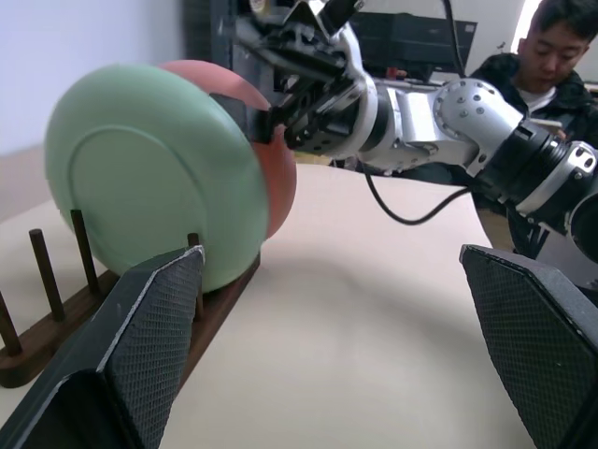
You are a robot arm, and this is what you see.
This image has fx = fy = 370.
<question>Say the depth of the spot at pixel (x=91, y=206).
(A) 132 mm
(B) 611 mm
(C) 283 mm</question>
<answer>C</answer>
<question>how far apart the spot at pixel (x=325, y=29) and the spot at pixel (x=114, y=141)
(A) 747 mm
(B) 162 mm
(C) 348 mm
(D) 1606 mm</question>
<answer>B</answer>
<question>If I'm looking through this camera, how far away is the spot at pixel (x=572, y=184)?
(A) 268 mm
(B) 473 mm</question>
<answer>A</answer>
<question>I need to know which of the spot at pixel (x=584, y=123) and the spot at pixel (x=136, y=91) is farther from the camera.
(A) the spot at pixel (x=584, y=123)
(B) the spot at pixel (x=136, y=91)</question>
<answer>A</answer>
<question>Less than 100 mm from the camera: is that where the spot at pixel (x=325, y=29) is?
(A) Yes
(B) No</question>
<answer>B</answer>
